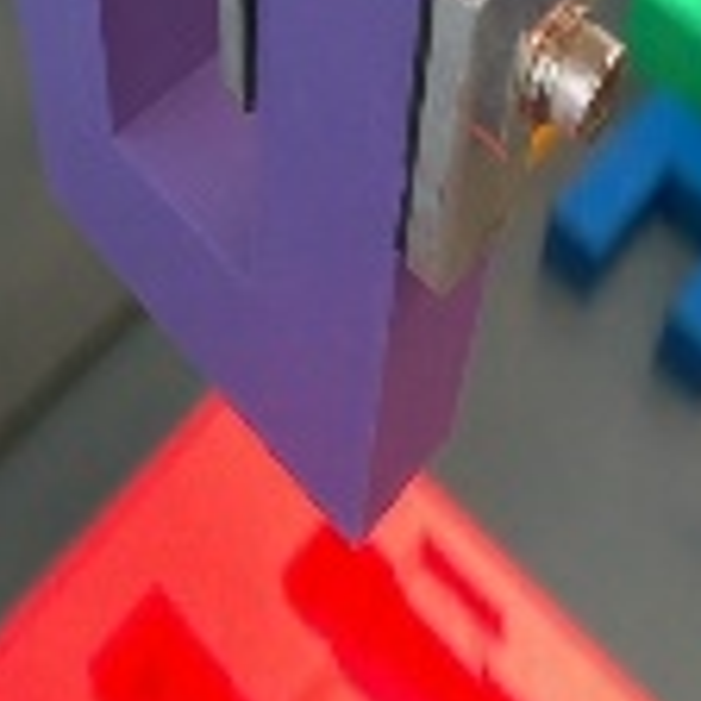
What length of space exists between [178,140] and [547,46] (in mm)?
100

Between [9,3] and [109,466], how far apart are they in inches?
6.66

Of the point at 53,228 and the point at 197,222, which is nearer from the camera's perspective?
the point at 197,222

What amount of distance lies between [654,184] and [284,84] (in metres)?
0.41

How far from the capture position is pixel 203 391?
478 millimetres

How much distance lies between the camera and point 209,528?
1.254 feet

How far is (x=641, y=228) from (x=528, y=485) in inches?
5.48

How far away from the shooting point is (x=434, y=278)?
138mm

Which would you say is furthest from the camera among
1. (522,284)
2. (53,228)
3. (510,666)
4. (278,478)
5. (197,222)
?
(522,284)

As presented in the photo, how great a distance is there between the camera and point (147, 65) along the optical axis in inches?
7.64

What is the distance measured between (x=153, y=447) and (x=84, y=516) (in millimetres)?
40

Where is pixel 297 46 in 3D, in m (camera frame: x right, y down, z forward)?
(-0.008, -0.033, 0.140)

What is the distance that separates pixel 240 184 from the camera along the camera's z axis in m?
0.19

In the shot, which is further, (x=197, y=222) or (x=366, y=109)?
(x=197, y=222)

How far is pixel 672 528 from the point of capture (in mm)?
452

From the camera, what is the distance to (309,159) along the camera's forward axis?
0.15 metres

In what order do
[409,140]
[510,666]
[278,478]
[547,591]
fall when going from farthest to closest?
[547,591] > [278,478] > [510,666] > [409,140]

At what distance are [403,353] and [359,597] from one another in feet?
0.81

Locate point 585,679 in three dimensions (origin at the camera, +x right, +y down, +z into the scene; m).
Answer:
(0.084, 0.089, 0.360)

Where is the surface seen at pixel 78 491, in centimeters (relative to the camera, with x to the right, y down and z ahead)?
(-12.6, 4.9, 44.8)

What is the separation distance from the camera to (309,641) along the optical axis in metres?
0.36

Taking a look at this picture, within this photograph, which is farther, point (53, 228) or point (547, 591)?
point (53, 228)

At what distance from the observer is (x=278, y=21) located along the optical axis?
0.14 m
